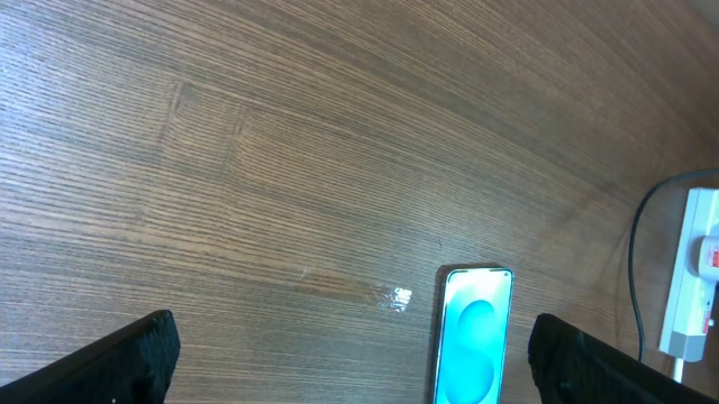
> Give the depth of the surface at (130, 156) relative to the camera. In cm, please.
It's roughly 19.8 cm from the lens.
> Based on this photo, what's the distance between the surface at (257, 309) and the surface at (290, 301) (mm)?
It's about 21 mm.
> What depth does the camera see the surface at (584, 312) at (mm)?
The camera is 372 mm from the surface at (584, 312).
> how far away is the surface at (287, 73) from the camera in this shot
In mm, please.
Close to 230 mm.
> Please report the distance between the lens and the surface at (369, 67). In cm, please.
The surface at (369, 67) sits about 25.2 cm away.
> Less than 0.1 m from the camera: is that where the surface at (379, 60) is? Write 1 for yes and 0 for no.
0
